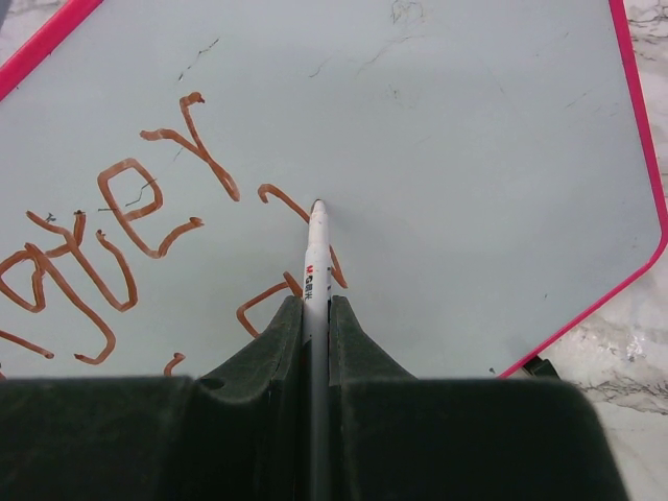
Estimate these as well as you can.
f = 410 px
**Question:** Is point <67, 259> more in the foreground than point <437, 266>?
**Answer:** yes

**Question:** Am I right that point <596, 20> is closer to the camera than point <299, 300>, or not?
**Answer:** no

**Question:** What's the distance from my viewpoint to point <123, 111>? (in centimeters) No need to be exact. Just the number.
**Answer:** 15

**Question:** Is point <2, 156> nearer than 30 centimetres to the camera or not?
**Answer:** yes

**Question:** What is the direct line distance between point <67, 259> and point <299, 300>? (in centimeters) No need to be exact. Just the number.
**Answer:** 10

**Question:** i need the depth for point <626, 402>
(in centimeters) No need to be exact. Just the number.
**Answer:** 28

**Question:** Next, the distance between point <626, 402> and point <2, 156>. (in centimeters) No need to be exact. Just the number.
**Answer:** 37

